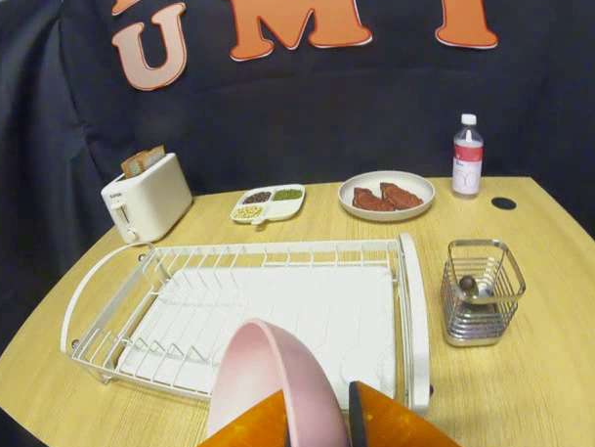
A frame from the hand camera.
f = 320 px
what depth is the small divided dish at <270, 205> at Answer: Looks like 67.7 cm.
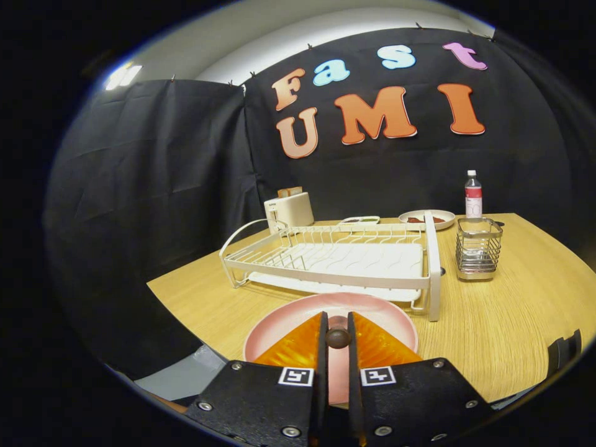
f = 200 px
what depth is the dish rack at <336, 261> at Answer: Looks like 43.9 cm.
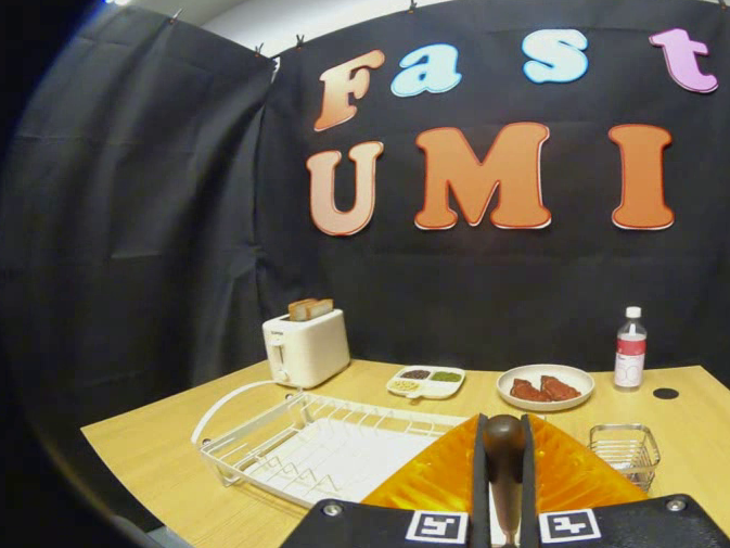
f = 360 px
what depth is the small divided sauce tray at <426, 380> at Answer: Looks like 70.0 cm.
